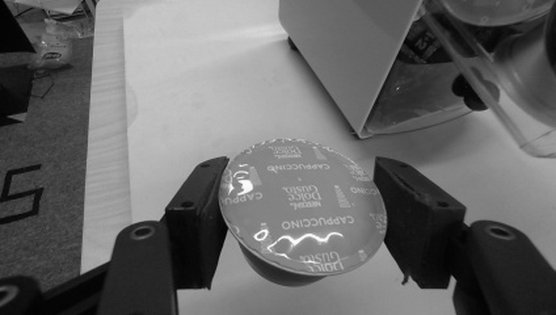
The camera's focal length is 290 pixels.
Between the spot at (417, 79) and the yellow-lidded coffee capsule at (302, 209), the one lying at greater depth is the spot at (417, 79).
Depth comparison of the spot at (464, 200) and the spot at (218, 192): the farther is the spot at (464, 200).
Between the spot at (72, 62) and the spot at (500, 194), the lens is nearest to the spot at (500, 194).
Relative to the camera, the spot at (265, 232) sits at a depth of 3.1 inches.
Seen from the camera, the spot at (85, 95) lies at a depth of 43.5 inches.
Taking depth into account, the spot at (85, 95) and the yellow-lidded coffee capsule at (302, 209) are 51.2 inches apart.
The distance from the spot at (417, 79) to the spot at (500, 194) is 4.3 inches.
